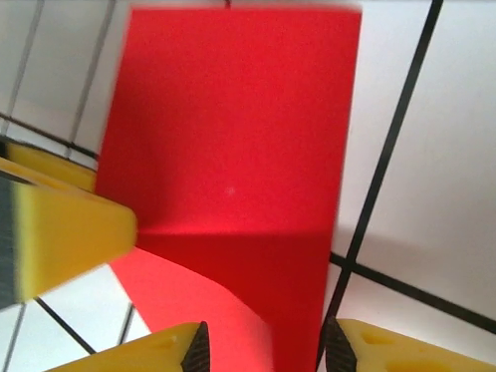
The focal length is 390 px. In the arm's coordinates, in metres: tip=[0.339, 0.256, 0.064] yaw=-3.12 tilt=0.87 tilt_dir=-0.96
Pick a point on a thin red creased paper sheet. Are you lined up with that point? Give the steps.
Thin red creased paper sheet: pixel (225, 140)
Spot straight below the gripper: (352, 322)
Offset right in the image: about -0.040 m
Offset up in the image: about 0.071 m
Image right, in the arm's axes = (cos(yaw), sin(yaw)) = (cos(-3.12), sin(-3.12)) = (-1.000, -0.022)
Image up, in the arm's axes = (-sin(yaw), cos(yaw)) = (0.022, -1.000)
Move = offset right * image right + offset up * image up = -0.040 * (-1.000, -0.022) + 0.071 * (0.022, -1.000) = (0.042, -0.070) m
Target = tip + move = (0.339, 0.256) + (0.042, -0.070) = (0.381, 0.186) m
Distance to move = sqrt(0.042^2 + (-0.070)^2) = 0.082 m
Lined up (within 0.02 m)? 0.082 >= 0.02, so no
